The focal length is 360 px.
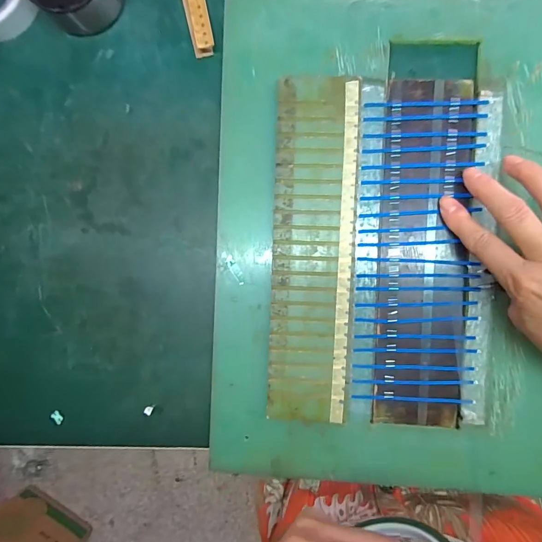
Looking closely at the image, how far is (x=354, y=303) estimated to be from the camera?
28.0cm

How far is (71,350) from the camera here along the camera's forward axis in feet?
1.06

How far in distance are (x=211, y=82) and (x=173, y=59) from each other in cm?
3.6

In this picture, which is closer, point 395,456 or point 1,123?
point 395,456

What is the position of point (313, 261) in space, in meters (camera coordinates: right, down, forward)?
(0.035, -0.006, 0.280)

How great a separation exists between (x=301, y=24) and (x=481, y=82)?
0.15 meters

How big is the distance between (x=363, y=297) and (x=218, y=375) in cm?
13.5

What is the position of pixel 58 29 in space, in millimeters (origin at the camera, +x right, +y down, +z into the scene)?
(-170, -197, 329)

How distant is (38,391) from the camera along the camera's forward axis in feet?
1.08

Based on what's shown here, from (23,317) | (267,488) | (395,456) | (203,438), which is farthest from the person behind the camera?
(267,488)

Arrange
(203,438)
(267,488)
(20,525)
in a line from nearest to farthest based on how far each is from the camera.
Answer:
(203,438), (267,488), (20,525)

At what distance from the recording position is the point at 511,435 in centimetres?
25.4

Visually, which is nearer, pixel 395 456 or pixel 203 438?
pixel 395 456

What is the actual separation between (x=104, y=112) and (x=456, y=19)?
28.8cm

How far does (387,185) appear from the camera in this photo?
0.909ft

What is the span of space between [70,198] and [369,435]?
315 mm

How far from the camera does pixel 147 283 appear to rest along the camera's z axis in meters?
0.31

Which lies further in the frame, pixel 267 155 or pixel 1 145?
pixel 1 145

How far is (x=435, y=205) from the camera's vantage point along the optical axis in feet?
0.88

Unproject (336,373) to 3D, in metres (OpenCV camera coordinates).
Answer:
(0.053, 0.082, 0.275)

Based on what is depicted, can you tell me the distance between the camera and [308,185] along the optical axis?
0.931ft

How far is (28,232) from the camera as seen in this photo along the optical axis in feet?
1.09

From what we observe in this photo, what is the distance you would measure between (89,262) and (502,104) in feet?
1.16
